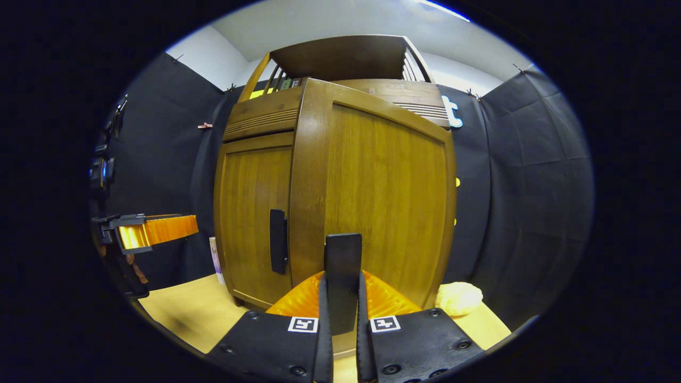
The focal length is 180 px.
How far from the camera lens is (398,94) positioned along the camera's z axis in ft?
0.94

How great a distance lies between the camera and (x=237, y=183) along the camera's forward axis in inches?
13.84

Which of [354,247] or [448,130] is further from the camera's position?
[448,130]

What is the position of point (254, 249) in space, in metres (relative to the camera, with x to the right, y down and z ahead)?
(-0.202, 0.142, 0.340)

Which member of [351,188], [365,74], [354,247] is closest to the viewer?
[354,247]

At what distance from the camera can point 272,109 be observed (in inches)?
13.63

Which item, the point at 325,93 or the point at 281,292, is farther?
the point at 281,292

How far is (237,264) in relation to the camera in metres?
0.35

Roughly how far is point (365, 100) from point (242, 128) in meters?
0.35

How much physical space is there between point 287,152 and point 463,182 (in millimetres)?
911

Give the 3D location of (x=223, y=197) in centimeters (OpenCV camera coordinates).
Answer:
(-29.8, 0.4, 35.9)

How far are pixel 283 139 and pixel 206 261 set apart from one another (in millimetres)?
1055

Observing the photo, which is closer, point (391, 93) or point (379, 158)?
point (379, 158)

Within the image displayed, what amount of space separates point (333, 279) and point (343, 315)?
0.160ft

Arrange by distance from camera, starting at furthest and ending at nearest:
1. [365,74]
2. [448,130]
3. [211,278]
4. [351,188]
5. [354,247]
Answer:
[365,74] > [211,278] > [448,130] > [351,188] > [354,247]

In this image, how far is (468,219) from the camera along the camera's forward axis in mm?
771

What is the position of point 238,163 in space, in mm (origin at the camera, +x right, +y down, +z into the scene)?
(-251, -90, 354)

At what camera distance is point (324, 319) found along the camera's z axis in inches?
2.74

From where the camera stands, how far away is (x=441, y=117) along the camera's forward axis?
265 mm

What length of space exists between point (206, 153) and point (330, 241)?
3.705 feet

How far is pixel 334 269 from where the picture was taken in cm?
12.9

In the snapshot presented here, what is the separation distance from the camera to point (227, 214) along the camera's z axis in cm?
35.5

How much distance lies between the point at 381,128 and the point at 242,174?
327mm
